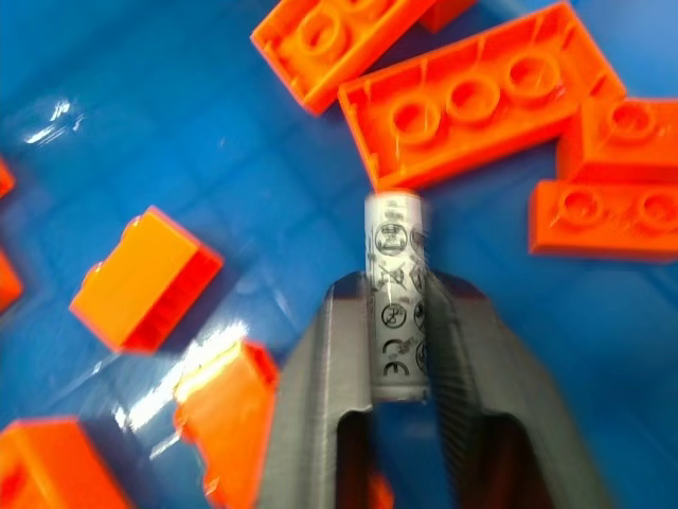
In this image, the depth of the long orange brick at pixel (482,101) is roughly 4.2 in.
The range from the camera to the surface at (72,393) is 4.5 in.
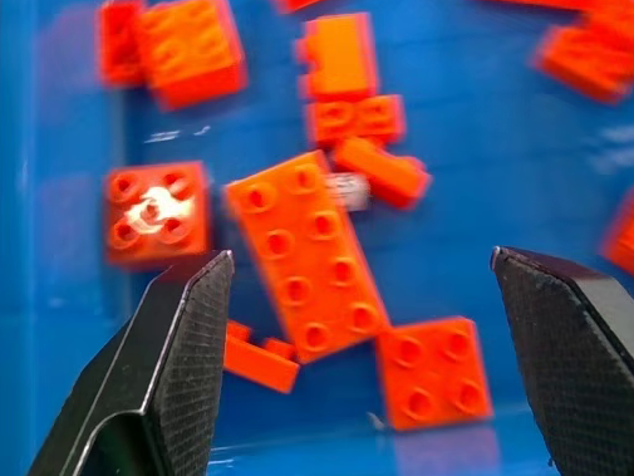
In this image, the depth of the long brick at pixel (304,254) is roughly 5.9 in.
The range from the camera to the surface at (343,348) is 6.3 in.
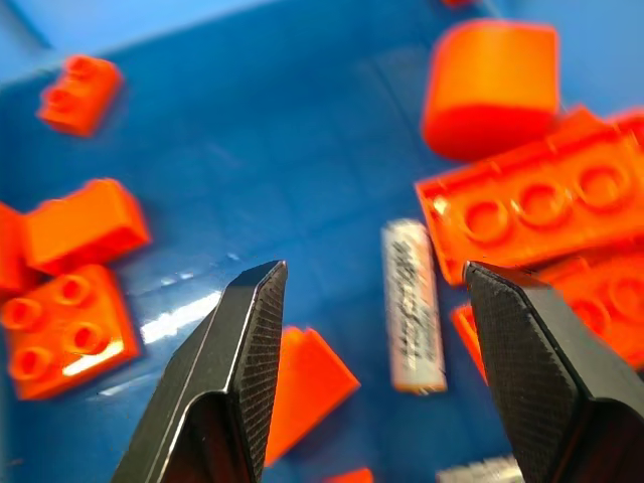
In this image, the depth of the surface at (39,77) is roughly 6.6 in.
The range from the camera to the battery at pixel (414,304) is 4.6 in.
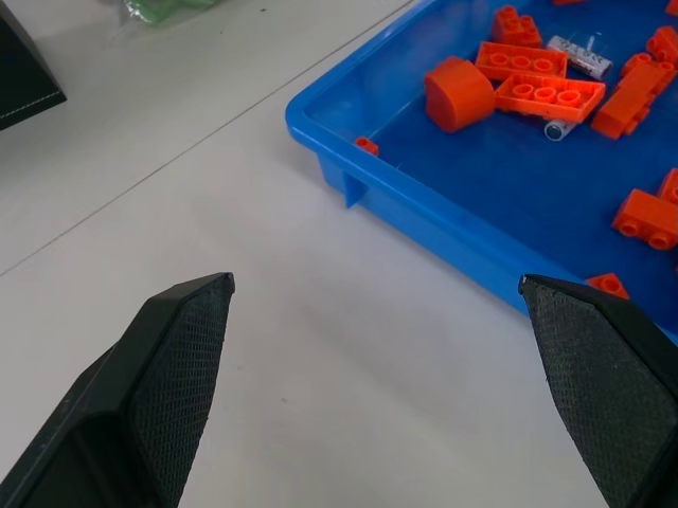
In this image, the depth of the surface at (543,48) is roughly 12.2 in.
The range from the camera to the surface at (599,297) is 3.0 in.
